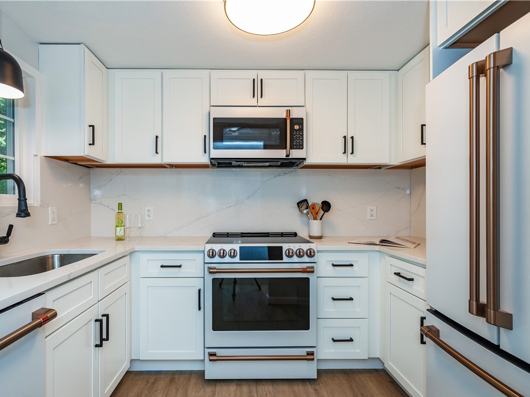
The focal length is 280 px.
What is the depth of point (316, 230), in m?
2.330
